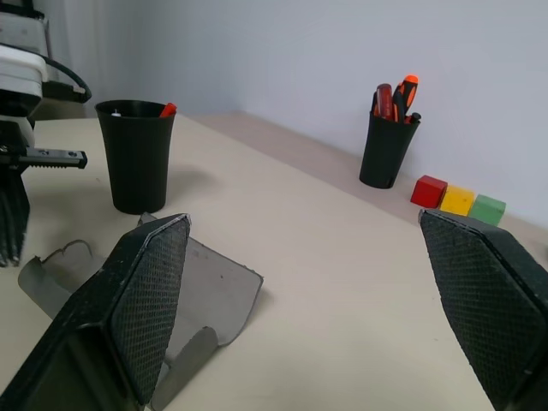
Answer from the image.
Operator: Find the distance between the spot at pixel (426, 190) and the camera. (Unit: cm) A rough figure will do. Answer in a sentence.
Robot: Relative to the camera, the spot at pixel (426, 190) sits at a depth of 52 cm.
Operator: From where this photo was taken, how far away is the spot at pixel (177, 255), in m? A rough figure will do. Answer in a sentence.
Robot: The estimated depth of the spot at pixel (177, 255) from the camera is 0.09 m.
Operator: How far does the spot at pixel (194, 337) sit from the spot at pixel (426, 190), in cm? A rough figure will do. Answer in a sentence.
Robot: The distance from the spot at pixel (426, 190) to the spot at pixel (194, 337) is 43 cm.
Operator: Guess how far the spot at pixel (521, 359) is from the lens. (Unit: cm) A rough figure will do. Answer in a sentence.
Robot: Along the camera's viewing axis, the spot at pixel (521, 359) is 6 cm out.
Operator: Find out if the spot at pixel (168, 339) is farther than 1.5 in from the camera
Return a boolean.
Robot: True
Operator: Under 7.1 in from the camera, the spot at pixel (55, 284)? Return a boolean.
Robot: False
